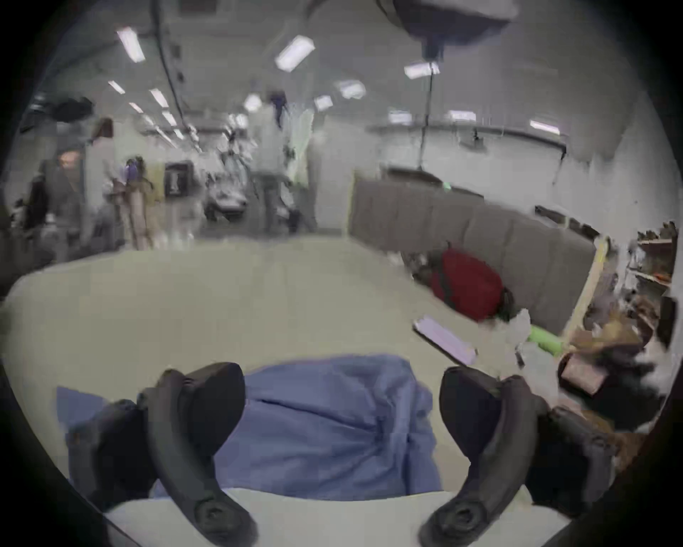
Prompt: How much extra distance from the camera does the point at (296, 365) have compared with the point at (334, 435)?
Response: 89 millimeters

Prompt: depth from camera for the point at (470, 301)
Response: 512 millimeters

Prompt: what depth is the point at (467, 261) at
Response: 542 millimeters

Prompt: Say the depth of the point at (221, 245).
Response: 716 millimeters

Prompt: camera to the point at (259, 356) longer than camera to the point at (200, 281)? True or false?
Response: false

